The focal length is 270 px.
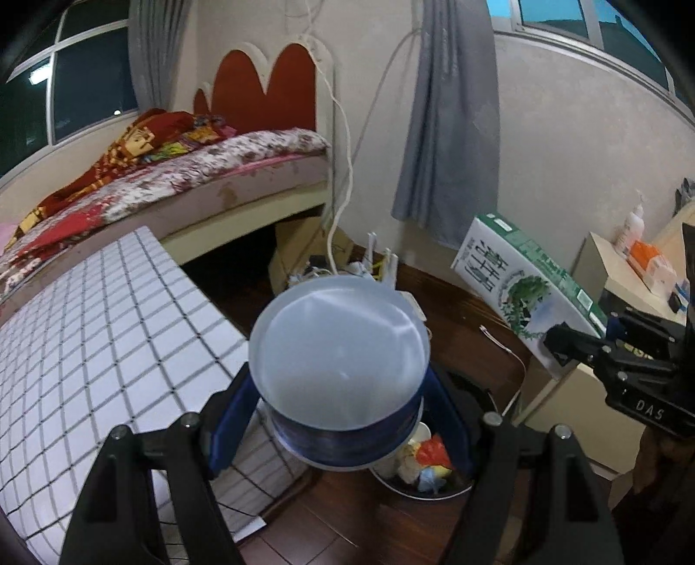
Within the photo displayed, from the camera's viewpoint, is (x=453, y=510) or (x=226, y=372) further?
(x=453, y=510)

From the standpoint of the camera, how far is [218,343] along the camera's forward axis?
0.21 meters

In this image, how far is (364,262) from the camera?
3.544 feet

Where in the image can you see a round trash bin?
(423, 493)

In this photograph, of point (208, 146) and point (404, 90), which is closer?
point (404, 90)

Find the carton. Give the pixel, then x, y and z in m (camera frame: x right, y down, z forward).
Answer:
(527, 283), at (0.126, -0.009, 0.147)

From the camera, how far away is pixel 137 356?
19.4 centimetres

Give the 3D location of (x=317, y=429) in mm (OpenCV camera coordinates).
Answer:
(-7, 41, 74)

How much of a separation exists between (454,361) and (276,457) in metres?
0.64

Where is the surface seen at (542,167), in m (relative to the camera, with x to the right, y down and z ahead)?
(0.546, -0.347, 0.497)

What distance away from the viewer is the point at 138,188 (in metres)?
0.49

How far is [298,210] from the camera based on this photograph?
944 millimetres

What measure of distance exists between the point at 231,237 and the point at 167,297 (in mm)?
552

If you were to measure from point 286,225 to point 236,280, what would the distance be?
30.8cm

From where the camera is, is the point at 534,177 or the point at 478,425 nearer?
the point at 478,425

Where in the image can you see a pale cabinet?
[608, 269]

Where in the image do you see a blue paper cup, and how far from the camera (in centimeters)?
(339, 352), 9.3 centimeters

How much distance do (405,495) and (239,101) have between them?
1.62 m

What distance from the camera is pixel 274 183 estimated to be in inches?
31.27

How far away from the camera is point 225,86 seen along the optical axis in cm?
106.4

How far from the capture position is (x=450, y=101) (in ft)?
1.50
